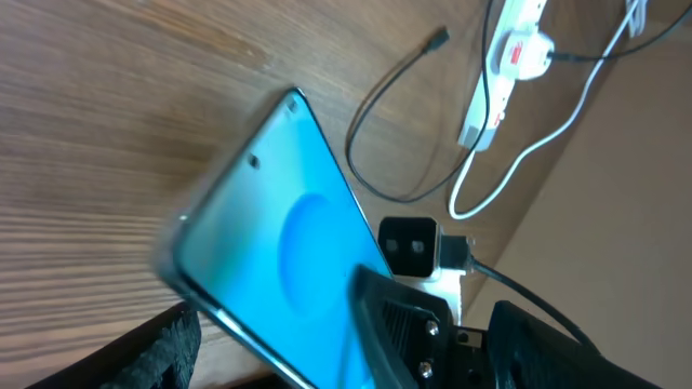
the depth at the point at <659, 131> (millimeters)?
=> Its depth is about 678 mm.
the depth at the point at <371, 123> (millimeters)?
=> Its depth is about 348 mm.
the depth at the point at <107, 153> (millimeters)?
=> Its depth is about 213 mm.
the depth at the point at <498, 119> (millimeters)?
=> Its depth is about 462 mm.
the depth at the point at <251, 218> (millimeters)?
=> Its depth is about 89 mm.
